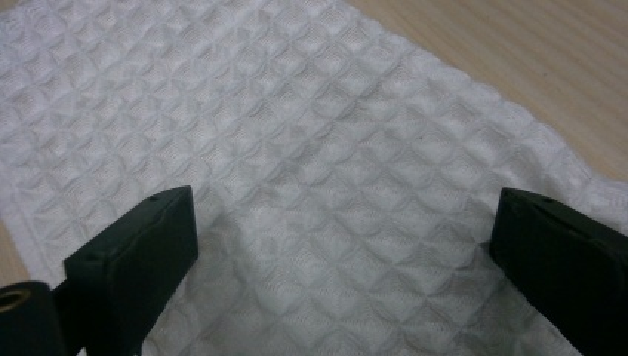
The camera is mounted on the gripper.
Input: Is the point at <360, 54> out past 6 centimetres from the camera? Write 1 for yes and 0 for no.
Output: 1
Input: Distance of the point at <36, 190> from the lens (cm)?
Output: The point at <36, 190> lies at roughly 11.5 centimetres from the camera.
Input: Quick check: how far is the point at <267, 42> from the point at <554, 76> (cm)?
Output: Going straight from the point at <267, 42> to the point at <554, 76> covers 11.0 centimetres.
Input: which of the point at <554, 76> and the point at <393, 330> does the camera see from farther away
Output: Seen from the camera, of the point at <554, 76> and the point at <393, 330> the further one is the point at <554, 76>.
